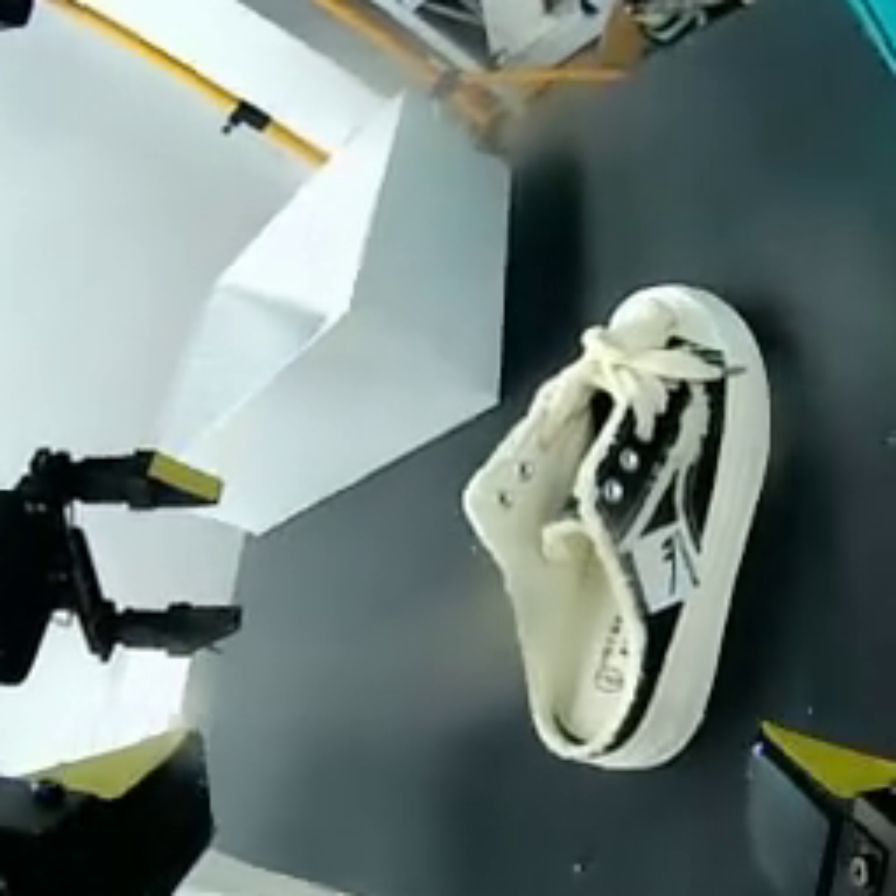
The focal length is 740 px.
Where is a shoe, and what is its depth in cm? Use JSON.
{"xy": [610, 509], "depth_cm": 31.1}
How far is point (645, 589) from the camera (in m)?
0.317
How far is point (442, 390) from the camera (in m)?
0.542
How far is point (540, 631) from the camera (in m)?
0.359
